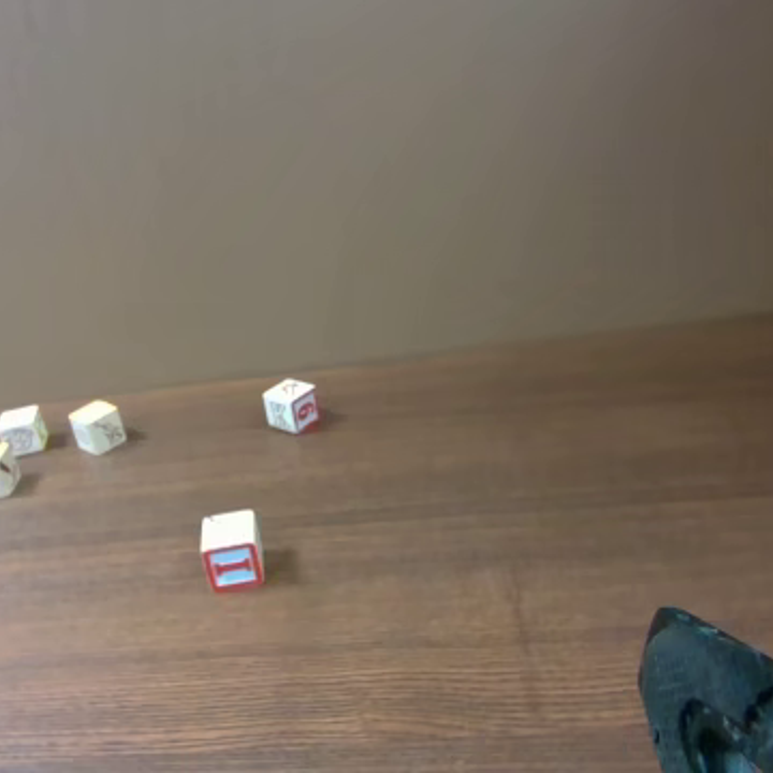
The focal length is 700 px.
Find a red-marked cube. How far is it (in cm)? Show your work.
Location: (230, 535)
Endpoints: (226, 513), (238, 589)
Size in the image = √((238 − 226)² + (589 − 513)²) = 77 px
Actual size ≈ 4.2 cm
Distance from the camera = focal length × actual size / size in the image = 700 × 4.2 / 77 = 38.2 cm
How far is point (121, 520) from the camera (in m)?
0.46
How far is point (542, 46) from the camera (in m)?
0.53
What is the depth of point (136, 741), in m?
0.30
